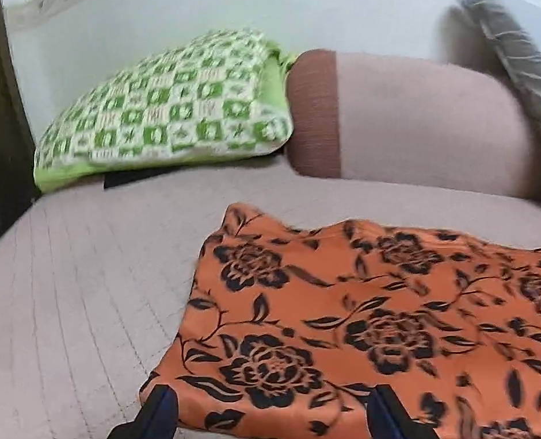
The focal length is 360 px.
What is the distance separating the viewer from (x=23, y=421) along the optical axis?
0.748 ft

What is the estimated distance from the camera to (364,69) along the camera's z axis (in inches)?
24.69

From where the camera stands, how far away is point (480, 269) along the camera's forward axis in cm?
34.8

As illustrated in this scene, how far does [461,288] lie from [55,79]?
3.952 ft

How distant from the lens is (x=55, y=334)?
327 millimetres

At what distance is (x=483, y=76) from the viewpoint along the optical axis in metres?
0.60

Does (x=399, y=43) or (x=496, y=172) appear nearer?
(x=496, y=172)

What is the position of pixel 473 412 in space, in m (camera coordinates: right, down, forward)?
(0.153, 0.134, 0.201)

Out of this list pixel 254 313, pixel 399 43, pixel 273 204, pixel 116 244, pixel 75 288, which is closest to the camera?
pixel 254 313

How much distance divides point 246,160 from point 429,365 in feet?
1.65

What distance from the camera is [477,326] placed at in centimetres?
27.8

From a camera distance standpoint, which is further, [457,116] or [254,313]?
[457,116]

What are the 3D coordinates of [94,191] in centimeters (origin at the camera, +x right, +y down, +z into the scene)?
(-32.9, -6.6, 61.3)

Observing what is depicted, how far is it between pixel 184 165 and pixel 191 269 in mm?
292

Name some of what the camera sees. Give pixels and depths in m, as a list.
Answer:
- bolster (416, 116): 0.585 m

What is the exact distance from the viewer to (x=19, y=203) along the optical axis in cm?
92.7

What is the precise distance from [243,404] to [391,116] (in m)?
0.54

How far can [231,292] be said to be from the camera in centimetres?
31.8
